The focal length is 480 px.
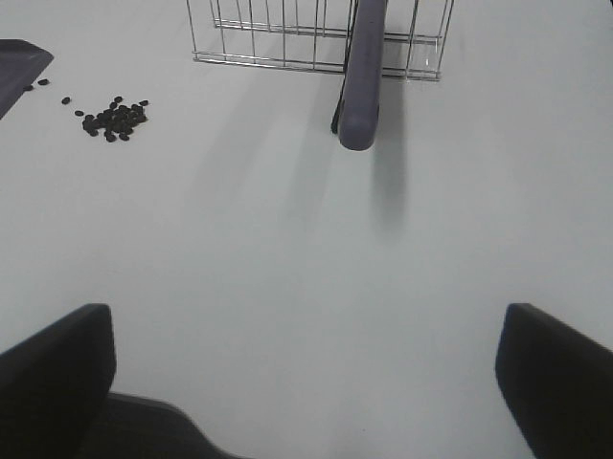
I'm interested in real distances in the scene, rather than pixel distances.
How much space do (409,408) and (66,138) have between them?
0.419 m

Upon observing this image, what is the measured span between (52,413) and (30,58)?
61.5 cm

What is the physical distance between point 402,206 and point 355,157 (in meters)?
0.076

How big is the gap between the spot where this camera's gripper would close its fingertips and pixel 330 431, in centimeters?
23.2

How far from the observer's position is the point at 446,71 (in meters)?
0.582

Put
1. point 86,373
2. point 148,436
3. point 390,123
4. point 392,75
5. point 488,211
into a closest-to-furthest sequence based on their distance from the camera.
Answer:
point 86,373
point 148,436
point 488,211
point 390,123
point 392,75

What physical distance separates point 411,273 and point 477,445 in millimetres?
133

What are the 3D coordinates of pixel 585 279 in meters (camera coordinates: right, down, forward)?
(0.229, 0.055, 0.397)

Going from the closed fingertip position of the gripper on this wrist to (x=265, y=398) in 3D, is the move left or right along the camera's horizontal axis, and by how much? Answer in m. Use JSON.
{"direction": "left", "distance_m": 0.029}

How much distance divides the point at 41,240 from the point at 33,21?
1.256 feet

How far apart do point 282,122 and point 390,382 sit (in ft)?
0.968

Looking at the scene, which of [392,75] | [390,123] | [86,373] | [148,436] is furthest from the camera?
[392,75]

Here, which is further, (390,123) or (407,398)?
(390,123)

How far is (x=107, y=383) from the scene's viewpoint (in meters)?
0.116

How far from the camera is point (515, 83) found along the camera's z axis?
1.856 ft

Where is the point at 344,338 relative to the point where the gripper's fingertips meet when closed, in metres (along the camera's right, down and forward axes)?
(0.028, 0.064, 0.242)

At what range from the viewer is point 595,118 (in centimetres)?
52.8

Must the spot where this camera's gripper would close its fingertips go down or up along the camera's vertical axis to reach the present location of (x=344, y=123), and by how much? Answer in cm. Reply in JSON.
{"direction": "up", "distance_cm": 9.3}

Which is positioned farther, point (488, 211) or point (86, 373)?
point (488, 211)

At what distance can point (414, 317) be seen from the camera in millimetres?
374

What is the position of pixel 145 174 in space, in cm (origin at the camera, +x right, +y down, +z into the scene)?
(-15.8, -3.8, 46.9)

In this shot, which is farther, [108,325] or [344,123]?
[344,123]

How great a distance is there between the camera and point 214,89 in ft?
1.827

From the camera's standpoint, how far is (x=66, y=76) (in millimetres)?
568

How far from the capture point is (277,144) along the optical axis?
0.498m

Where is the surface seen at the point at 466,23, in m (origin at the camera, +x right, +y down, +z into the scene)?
(0.216, -0.256, 0.651)

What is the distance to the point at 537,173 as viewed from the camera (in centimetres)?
47.4
